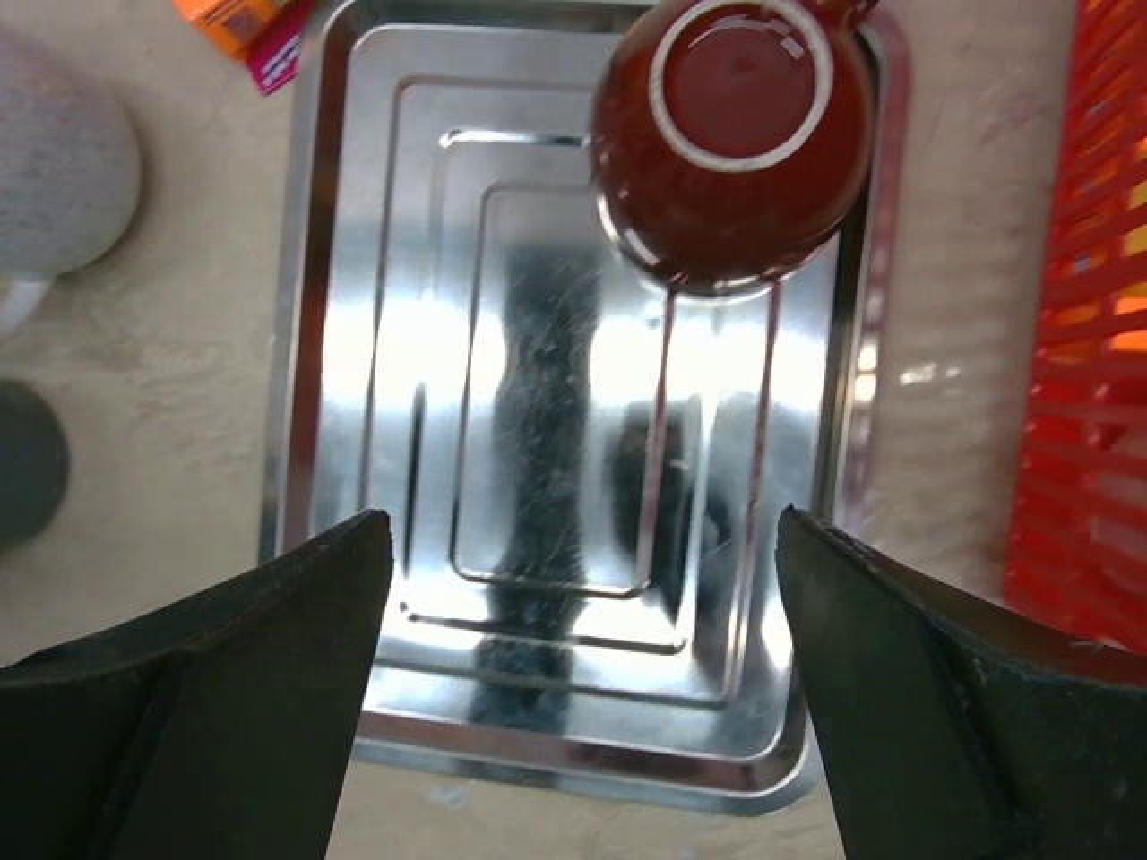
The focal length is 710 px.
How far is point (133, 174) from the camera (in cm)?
29.8
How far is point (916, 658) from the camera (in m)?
0.085
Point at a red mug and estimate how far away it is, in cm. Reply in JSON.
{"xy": [735, 106], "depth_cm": 21.8}
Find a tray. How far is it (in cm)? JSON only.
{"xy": [583, 443], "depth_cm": 31.1}
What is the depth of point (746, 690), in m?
0.309
